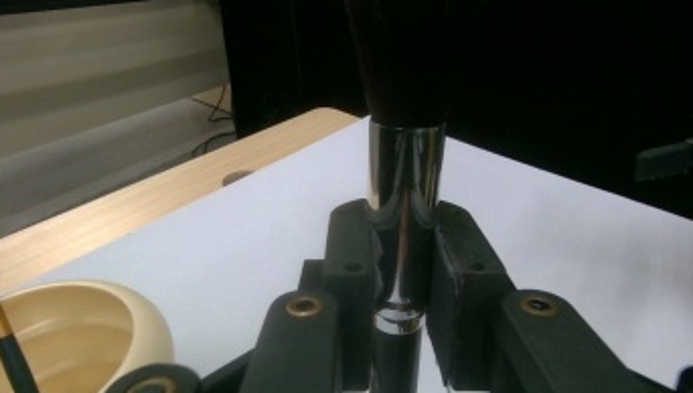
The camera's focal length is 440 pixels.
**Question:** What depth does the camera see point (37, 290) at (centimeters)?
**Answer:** Somewhere near 21 cm.

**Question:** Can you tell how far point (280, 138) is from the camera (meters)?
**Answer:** Point (280, 138) sits about 0.62 m away.

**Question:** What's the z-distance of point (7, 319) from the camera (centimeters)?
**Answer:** Close to 19 cm.

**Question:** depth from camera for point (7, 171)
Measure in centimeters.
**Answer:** Roughly 140 cm from the viewpoint.

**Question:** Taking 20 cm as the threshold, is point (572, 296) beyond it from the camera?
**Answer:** Yes

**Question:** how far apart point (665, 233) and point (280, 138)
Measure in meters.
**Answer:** roughly 0.47 m

